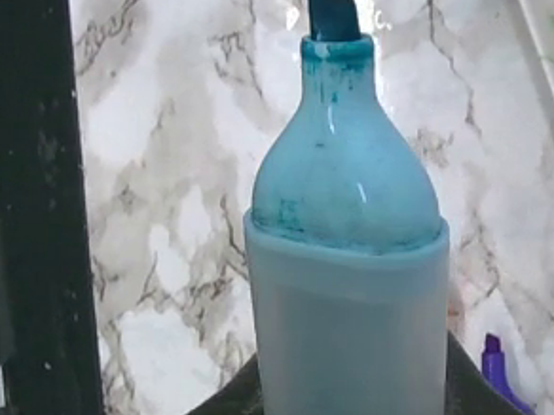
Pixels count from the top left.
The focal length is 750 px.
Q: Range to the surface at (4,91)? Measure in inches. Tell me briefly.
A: About 13.1 inches.
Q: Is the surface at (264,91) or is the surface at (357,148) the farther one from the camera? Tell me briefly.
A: It would be the surface at (264,91).
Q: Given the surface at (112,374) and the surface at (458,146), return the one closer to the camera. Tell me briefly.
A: Pretty sure it's the surface at (458,146).
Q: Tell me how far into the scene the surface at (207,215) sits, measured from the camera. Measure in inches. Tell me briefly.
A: Maybe 11.5 inches.
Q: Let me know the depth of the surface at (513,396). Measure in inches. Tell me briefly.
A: About 9.2 inches from the camera.
